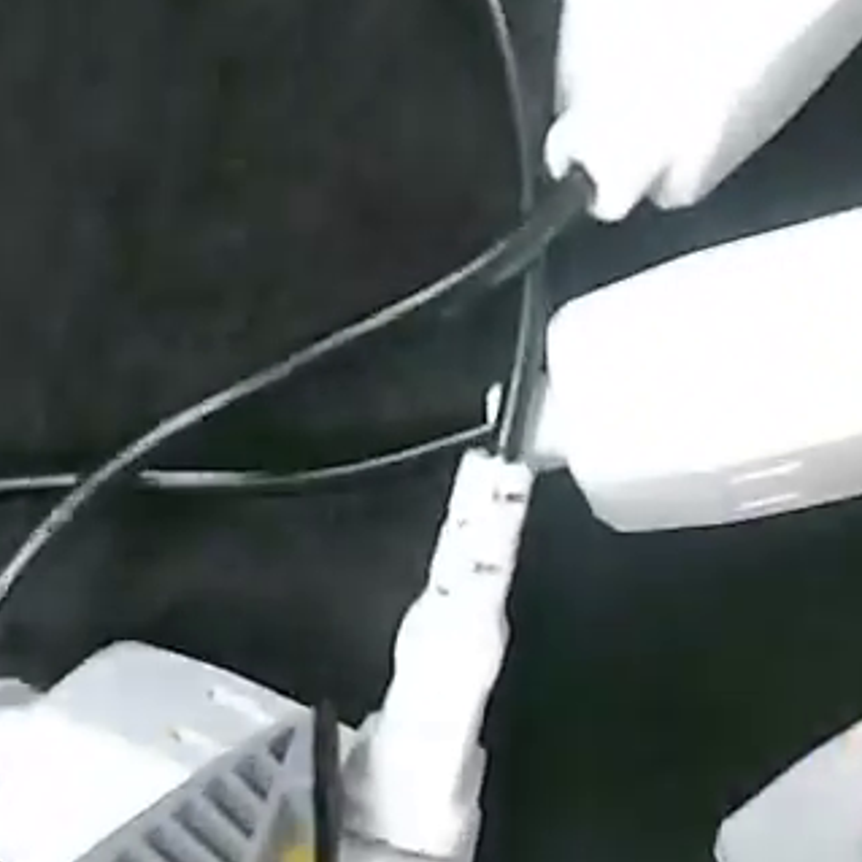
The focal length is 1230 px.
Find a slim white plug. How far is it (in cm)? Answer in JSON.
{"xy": [447, 660], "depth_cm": 11.6}
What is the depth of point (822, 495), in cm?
12.5
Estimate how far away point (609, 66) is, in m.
0.107
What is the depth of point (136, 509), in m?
0.143
